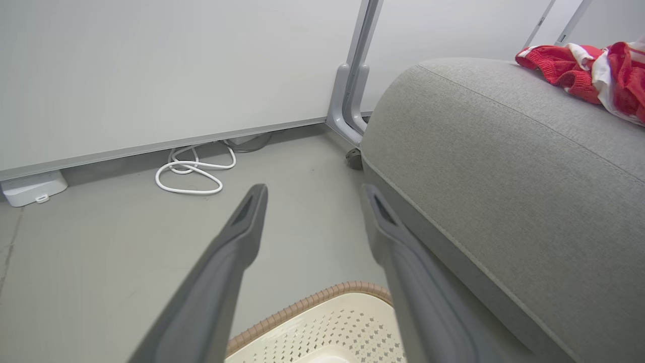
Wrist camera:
<question>Can you tell if the point at (217, 105) is closer to the camera than the point at (557, 166)? Yes or no?</question>
<answer>no</answer>
<question>Distance from the point at (217, 105) to the point at (212, 153)?</question>
<answer>Just about 153 mm.</answer>
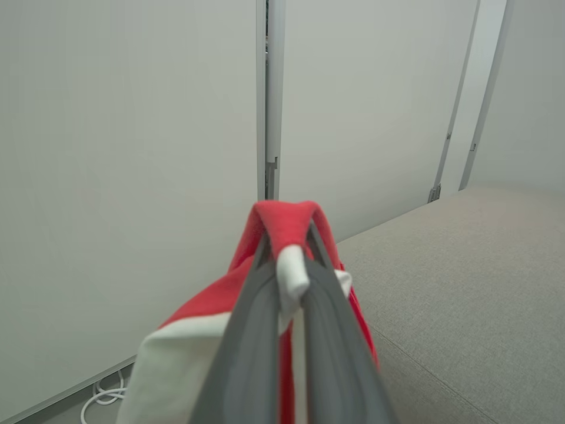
<question>Can you tell if the point at (36, 26) is closer to the camera than the point at (356, 117)? Yes or no?</question>
<answer>yes</answer>
<question>Distance from the point at (535, 272) to the point at (543, 106)?</question>
<answer>Just about 923 mm.</answer>
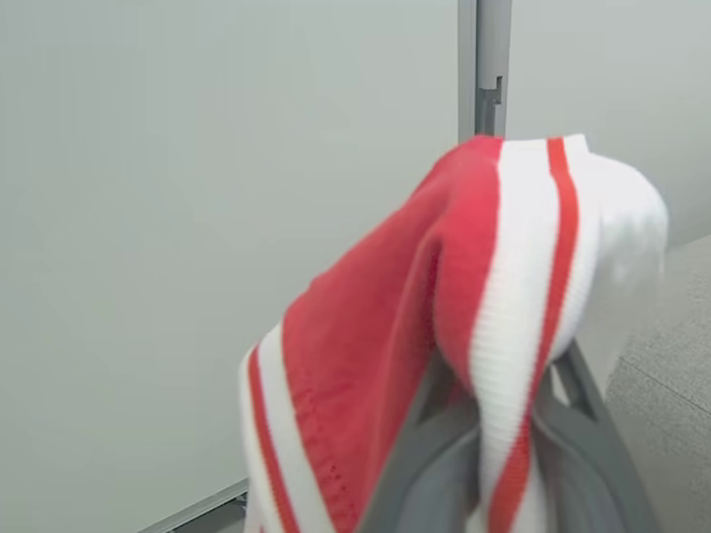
<question>Can you tell if the point at (502, 347) is closer to the camera than the point at (696, 50)? Yes or no?</question>
<answer>yes</answer>
<question>Distance from the point at (572, 527) to the point at (261, 33)?</question>
<answer>Just about 600 mm.</answer>
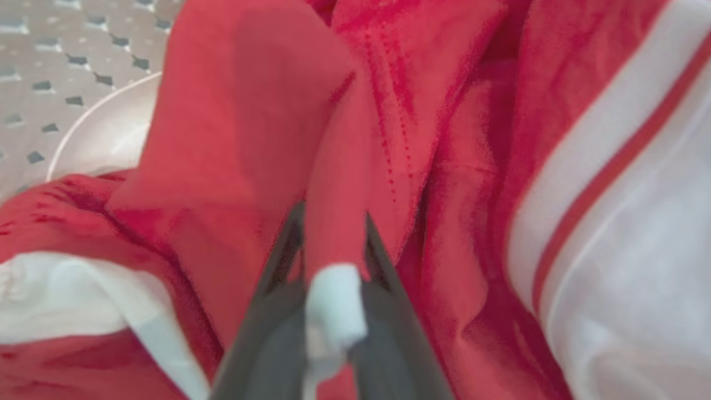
<question>Distance from the point at (436, 155) to the point at (413, 38)?</question>
<answer>Just about 30 mm.</answer>
